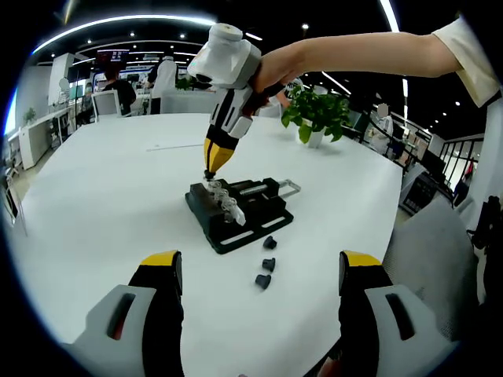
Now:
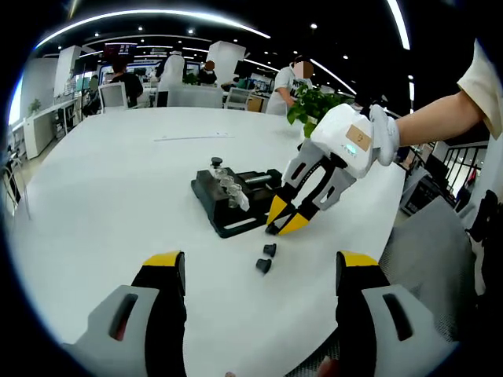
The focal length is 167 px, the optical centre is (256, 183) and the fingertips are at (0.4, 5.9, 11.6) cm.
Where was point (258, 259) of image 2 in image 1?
[258, 275]
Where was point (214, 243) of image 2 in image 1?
[210, 259]
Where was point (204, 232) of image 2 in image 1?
[200, 247]
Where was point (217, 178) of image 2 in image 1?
[211, 192]
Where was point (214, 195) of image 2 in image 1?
[208, 210]
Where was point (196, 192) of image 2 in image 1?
[191, 206]
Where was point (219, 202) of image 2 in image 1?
[214, 217]
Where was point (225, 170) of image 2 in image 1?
[219, 183]
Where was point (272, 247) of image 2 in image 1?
[271, 261]
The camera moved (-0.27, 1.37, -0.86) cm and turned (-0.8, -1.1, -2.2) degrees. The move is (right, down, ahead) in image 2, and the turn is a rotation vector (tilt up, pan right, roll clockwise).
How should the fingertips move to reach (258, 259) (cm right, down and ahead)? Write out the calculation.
Match in image 1: (258, 275)
Lens distortion: too large to triangulate
Estimated depth ≈ 18.7 cm
Right of the camera ≈ 0.2 cm
Down from the camera ≈ 9.3 cm
From the fingertips = (right, down, depth) - fingertips = (0.2, 9.3, 18.7) - (0.4, 5.9, 11.6) = (-0.2, 3.4, 7.1) cm
Between the fingers? no
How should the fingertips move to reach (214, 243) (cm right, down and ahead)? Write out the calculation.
Match in image 1: (210, 259)
Lens distortion: too large to triangulate
Estimated depth ≈ 20.1 cm
Right of the camera ≈ -5.5 cm
Down from the camera ≈ 7.9 cm
From the fingertips = (right, down, depth) - fingertips = (-5.5, 7.9, 20.1) - (0.4, 5.9, 11.6) = (-5.9, 2.0, 8.5) cm
Between the fingers? no
